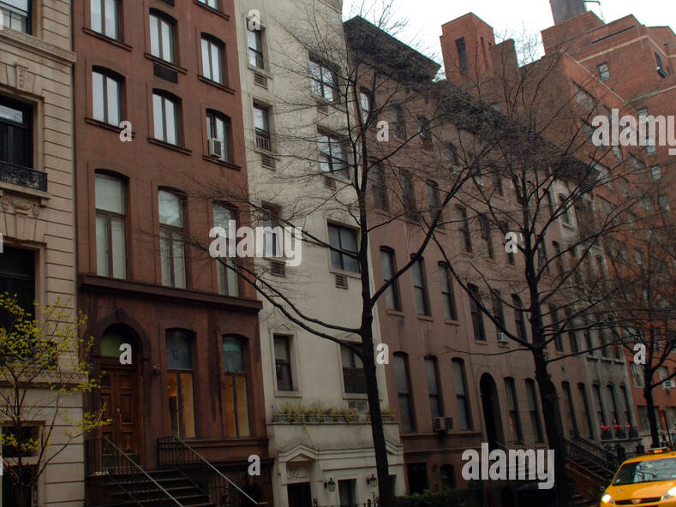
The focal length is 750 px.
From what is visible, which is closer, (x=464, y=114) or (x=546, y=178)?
(x=464, y=114)

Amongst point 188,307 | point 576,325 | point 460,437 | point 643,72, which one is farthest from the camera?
point 643,72

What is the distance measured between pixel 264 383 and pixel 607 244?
2142cm

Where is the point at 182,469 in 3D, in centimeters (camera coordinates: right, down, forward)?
(-406, 567, 1916)

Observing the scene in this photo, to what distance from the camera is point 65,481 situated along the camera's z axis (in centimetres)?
1688

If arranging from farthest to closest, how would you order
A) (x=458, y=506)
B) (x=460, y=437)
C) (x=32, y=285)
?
(x=460, y=437) → (x=458, y=506) → (x=32, y=285)

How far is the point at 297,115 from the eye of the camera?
2831cm

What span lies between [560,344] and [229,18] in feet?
87.7

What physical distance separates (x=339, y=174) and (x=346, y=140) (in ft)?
34.0

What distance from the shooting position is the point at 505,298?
131 ft

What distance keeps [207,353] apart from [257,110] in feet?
32.1

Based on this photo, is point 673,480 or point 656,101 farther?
point 656,101

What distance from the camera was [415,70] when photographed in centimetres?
2073

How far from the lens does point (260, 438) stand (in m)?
22.5

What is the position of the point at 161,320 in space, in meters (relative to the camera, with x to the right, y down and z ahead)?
(-4.99, 1.90, 20.77)

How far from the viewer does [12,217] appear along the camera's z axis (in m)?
17.6

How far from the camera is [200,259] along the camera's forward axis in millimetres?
22051

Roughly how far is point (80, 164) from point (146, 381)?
615 centimetres

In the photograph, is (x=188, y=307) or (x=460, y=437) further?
(x=460, y=437)

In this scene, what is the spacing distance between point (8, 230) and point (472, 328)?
75.6ft

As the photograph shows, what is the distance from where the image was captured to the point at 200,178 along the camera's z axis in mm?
23464

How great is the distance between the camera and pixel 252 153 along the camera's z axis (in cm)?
2608

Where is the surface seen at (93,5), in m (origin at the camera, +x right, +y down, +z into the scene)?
(-7.30, -7.41, 22.07)
